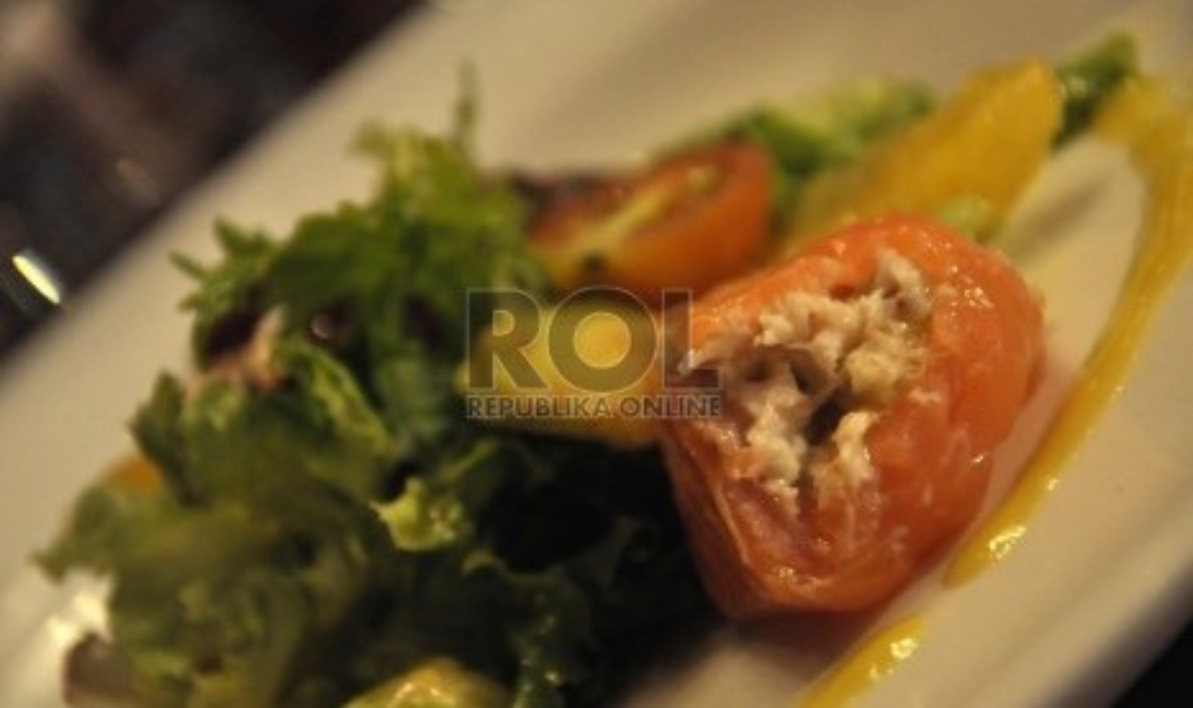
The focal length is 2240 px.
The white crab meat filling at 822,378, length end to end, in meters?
0.026 meters
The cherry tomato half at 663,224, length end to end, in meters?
0.031 meters
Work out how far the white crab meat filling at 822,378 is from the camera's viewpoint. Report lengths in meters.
0.224 meters
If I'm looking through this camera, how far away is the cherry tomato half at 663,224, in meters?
0.293 meters
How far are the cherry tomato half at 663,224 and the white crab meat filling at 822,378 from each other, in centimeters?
7.3 centimeters
